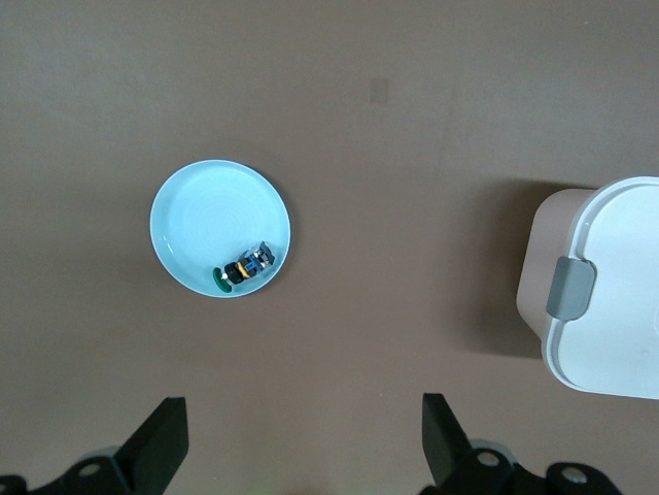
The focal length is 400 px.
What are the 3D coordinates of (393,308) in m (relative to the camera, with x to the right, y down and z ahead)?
(0.088, 0.082, 0.574)

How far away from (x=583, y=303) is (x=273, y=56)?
1.492 feet

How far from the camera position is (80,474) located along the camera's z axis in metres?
0.101

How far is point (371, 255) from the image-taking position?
0.555m

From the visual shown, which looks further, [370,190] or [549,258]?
[370,190]

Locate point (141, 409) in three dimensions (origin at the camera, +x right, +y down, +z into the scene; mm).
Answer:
(-297, 245, 614)

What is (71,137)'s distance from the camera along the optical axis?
1.693 feet

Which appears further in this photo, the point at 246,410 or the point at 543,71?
the point at 246,410

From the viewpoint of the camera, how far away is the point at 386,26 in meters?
0.485

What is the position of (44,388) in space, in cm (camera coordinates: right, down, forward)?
(-44.1, 20.8, 60.6)

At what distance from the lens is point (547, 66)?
49.6cm

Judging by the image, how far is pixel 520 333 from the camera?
1.919 ft

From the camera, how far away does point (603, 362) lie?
43.4cm

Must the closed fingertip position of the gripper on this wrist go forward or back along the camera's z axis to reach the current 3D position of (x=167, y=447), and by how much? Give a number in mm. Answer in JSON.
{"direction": "back", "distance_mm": 33}

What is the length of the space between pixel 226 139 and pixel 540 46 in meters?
0.411

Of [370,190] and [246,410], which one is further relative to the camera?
[246,410]

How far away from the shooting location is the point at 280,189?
0.533m

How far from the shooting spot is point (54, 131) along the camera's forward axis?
0.514 metres

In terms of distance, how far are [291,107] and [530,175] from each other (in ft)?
1.073

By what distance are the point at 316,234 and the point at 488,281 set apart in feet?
0.827

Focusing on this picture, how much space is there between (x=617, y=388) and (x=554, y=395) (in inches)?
7.12

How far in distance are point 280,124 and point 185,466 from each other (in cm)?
55.1

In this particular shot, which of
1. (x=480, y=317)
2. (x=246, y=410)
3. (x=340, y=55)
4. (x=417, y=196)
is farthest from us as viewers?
(x=246, y=410)

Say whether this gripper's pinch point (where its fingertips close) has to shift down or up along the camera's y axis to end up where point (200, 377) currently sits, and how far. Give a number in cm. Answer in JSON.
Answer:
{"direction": "down", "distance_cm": 12.8}

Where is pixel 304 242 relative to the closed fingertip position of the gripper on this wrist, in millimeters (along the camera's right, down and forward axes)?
(-29, -75, 386)

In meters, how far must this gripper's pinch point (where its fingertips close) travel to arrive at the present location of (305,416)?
0.494

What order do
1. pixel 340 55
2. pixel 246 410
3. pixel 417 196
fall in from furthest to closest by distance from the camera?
1. pixel 246 410
2. pixel 417 196
3. pixel 340 55
